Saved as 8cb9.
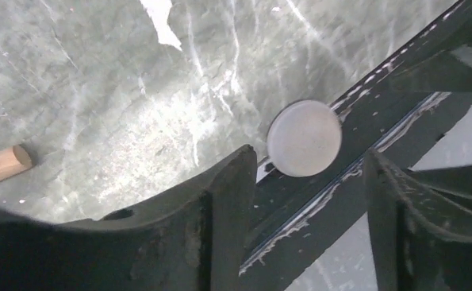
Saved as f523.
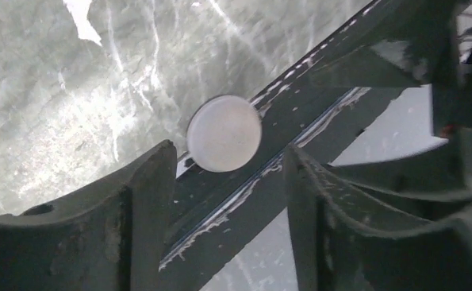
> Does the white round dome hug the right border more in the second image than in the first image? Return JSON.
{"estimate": "no"}
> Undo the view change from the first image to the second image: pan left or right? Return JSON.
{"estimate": "left"}
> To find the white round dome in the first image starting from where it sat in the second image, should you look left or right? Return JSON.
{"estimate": "right"}
